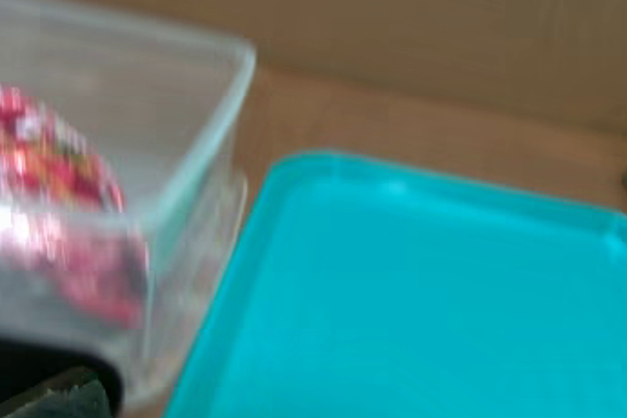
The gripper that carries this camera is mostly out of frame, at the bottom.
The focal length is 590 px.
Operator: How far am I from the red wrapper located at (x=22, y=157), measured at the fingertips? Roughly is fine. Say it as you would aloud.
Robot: Twenty-seven centimetres
